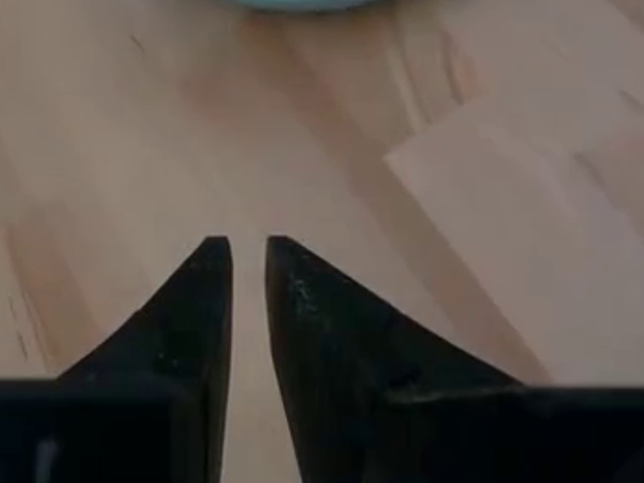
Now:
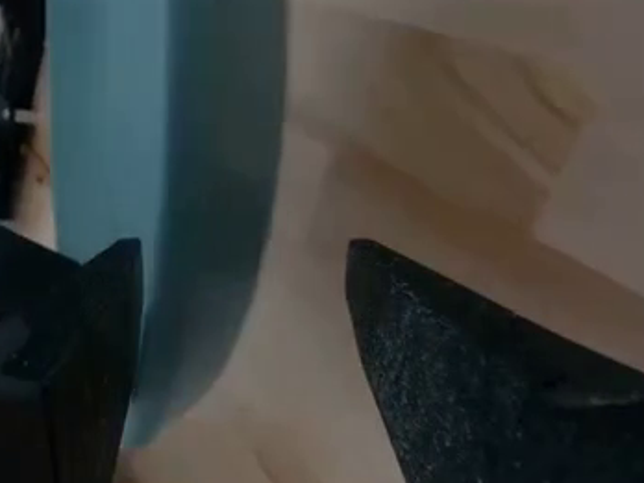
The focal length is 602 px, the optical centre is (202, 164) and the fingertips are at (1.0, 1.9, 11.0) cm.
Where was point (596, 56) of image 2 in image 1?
[501, 61]
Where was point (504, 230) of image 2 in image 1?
[365, 146]
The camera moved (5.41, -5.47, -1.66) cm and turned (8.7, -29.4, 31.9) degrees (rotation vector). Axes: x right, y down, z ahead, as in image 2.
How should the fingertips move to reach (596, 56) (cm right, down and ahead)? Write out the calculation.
Same point in image 1: (501, 61)
Lens distortion: small
Without the rotation = (501, 61) rotated by (-8.7, 29.4, -31.9) degrees = (877, -189)
Shift in x = 877 - 596 = 281 px
Pixels from centre = 877 - 202 = 675 px
Depth = (focal length * move right - pixels from centre * move ahead) / shift = (602 * 5.41 - 675 * (-1.66)) / 281 = (3256.82 - (-1120.5)) / 281 = 4377.32 / 281 = 15.6 cm
Right of the camera ≈ 10.4 cm
Down from the camera ≈ -2.8 cm
Offset = (right, down, depth) - fingertips = (10.4, -2.8, 15.6) - (1.0, 1.9, 11.0) = (9.4, -4.7, 4.6) cm
If I closed now, would that point be between the fingertips? no
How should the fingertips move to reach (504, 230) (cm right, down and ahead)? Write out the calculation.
Same point in image 1: (365, 146)
Lens distortion: small
Without the rotation = (365, 146) rotated by (-8.7, 29.4, -31.9) degrees = (748, 29)
Shift in x = 748 - 504 = 244 px
Pixels from centre = 748 - 202 = 546 px
Depth = (focal length * move right - pixels from centre * move ahead) / shift = (602 * 5.41 - 546 * (-1.66)) / 244 = (3256.82 - (-906.36)) / 244 = 4163.18 / 244 = 17.1 cm
Right of the camera = (x - centre x) * depth / focal length = (504 - 202) * 17.1 / 602 = 8.6 cm
Down from the camera = (y - centre y) * depth / focal length = (230 - 164) * 17.1 / 602 = 1.9 cm
Offset = (right, down, depth) - fingertips = (8.6, 1.9, 17.1) - (1.0, 1.9, 11.0) = (7.6, 0.0, 6.1) cm
If I closed now, would that point be between the fingertips? no
